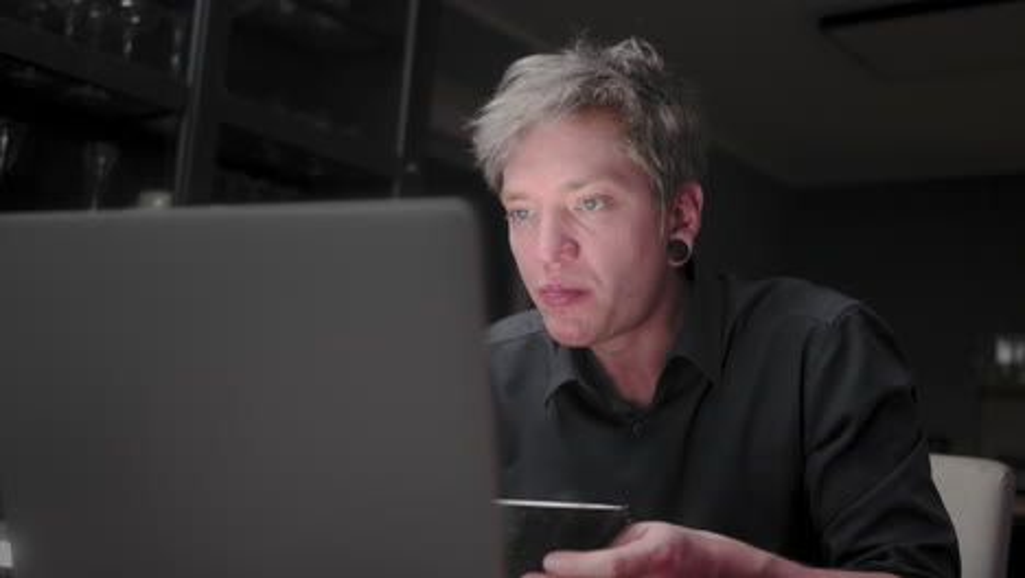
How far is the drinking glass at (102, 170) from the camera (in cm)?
259.8
